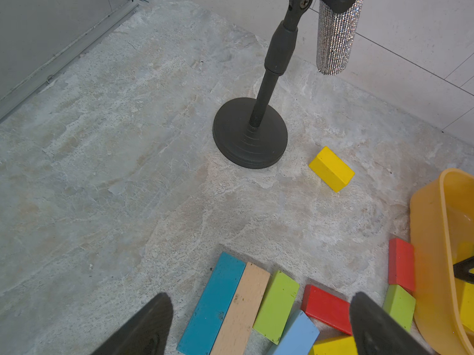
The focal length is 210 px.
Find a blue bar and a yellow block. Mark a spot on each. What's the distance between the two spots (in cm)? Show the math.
Blue bar: at (201, 331), depth: about 19.3 cm
Yellow block: at (331, 168), depth: about 29.6 cm
Offset in the image plane: about 20.6 cm
Depth offset = 29.6 - 19.3 = 10.3 cm
Straight-line distance = sqrt(offset in the image plane^2 + depth offset^2) = sqrt(20.6^2 + 10.3^2) = 23.0 cm
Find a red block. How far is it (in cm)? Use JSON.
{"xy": [324, 307], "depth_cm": 23.1}
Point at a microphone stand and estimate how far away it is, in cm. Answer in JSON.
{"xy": [250, 130], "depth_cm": 29.3}
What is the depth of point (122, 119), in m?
0.270
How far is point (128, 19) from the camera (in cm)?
34.3
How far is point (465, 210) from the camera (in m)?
0.356
